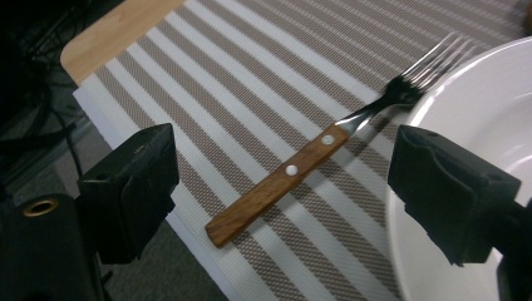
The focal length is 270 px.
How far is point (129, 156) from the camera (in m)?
0.076
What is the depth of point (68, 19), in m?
1.345
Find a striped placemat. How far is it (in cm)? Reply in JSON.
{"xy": [249, 70], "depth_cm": 21.3}
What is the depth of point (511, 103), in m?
0.142
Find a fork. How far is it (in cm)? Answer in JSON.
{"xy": [405, 89], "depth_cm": 18.1}
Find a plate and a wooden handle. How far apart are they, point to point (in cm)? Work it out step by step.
Plate: pixel (473, 109), depth ≈ 14.2 cm
Wooden handle: pixel (230, 222), depth ≈ 15.0 cm
Difference in the image plane ≈ 14.3 cm
Depth difference = 15.0 − 14.2 = 0.8 cm
Straight-line distance = √(difference in the image plane² + depth difference²) = √(14.3² + 0.8²) = 14.3 cm
